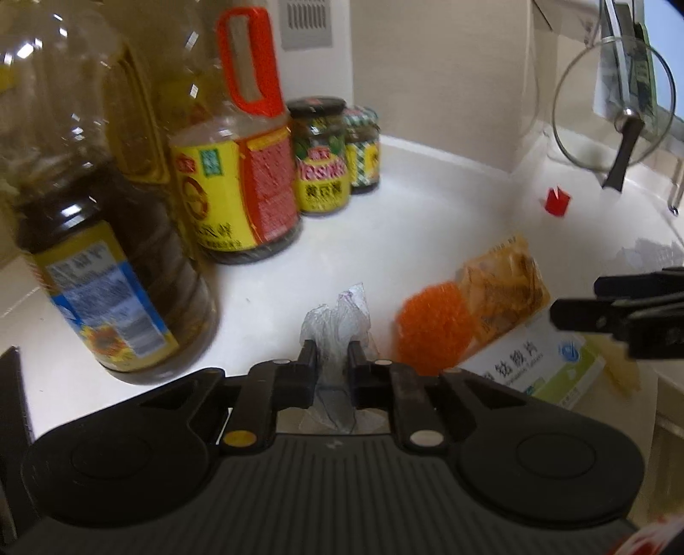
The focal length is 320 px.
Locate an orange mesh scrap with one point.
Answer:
[432,328]

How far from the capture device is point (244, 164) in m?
0.229

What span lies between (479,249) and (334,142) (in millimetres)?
181

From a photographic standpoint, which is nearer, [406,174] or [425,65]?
[425,65]

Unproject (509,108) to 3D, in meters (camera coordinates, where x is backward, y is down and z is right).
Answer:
(-0.264, -0.167, 0.182)

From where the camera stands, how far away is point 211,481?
1.79 inches

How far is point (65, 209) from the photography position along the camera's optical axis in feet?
0.361

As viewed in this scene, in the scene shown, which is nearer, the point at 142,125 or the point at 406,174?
the point at 142,125

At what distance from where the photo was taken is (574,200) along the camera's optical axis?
38.9 centimetres

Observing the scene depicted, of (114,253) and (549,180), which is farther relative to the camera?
(549,180)

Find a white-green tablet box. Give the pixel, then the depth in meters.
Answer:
(543, 366), 0.164 meters

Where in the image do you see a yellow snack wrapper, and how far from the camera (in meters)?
[505,286], 0.201 meters

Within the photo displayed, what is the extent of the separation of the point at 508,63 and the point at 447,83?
3.08 inches

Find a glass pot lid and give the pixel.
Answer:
(616, 106)

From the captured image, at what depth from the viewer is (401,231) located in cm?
32.6

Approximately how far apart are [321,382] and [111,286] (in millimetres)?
118

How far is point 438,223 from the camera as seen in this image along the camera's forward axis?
0.335 m

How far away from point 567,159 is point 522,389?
59.7cm

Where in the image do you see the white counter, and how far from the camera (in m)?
(427, 213), 0.353 m

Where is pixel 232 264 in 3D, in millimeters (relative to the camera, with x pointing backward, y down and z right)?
(-288, -5, -95)

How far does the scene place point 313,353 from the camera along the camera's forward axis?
0.431ft

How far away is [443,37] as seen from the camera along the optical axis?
0.264 m
